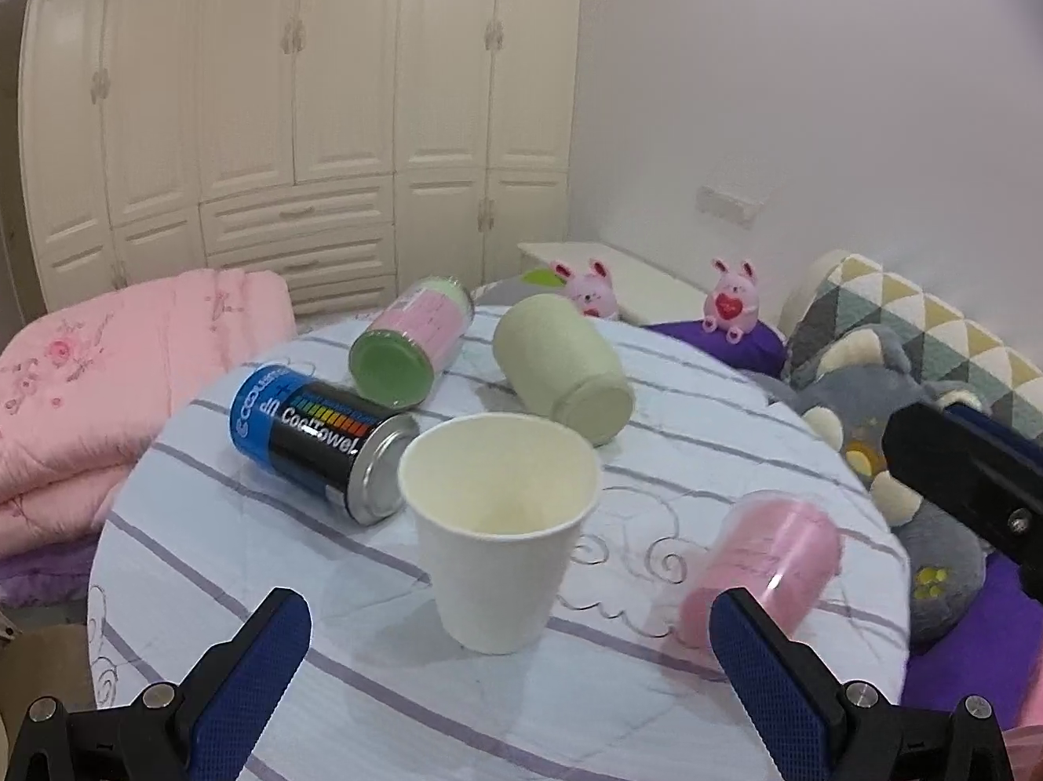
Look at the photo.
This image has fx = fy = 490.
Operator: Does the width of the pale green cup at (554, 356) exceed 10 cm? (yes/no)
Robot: no
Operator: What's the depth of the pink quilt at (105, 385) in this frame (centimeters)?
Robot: 65.8 cm
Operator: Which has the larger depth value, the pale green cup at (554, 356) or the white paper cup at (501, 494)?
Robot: the pale green cup
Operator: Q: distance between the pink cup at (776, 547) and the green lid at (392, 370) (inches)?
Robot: 10.5 in
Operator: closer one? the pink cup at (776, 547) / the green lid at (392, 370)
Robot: the pink cup
